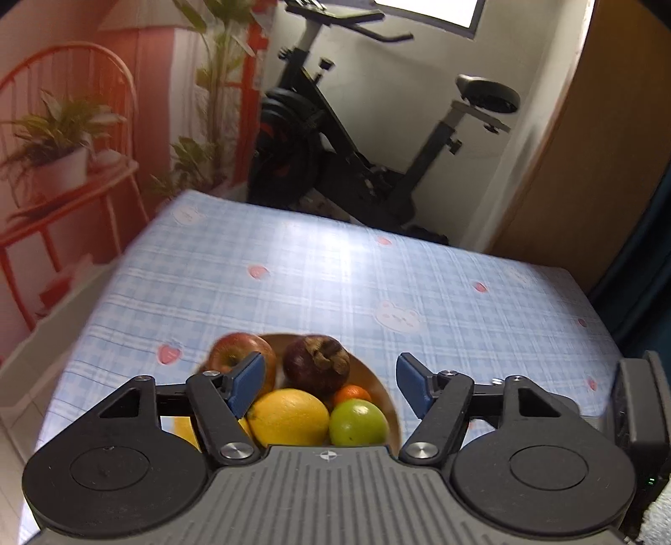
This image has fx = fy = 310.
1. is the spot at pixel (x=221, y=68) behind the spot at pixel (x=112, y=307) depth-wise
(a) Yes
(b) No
(a) Yes
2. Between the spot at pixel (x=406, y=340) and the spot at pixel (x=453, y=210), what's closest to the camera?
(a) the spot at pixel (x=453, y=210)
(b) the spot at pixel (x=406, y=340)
(b) the spot at pixel (x=406, y=340)
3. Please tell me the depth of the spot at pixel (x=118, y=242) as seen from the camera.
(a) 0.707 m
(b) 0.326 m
(a) 0.707 m
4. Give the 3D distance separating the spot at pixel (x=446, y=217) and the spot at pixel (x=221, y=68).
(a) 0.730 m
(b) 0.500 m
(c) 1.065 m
(c) 1.065 m
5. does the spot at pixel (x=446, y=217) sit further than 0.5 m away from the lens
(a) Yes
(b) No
(a) Yes
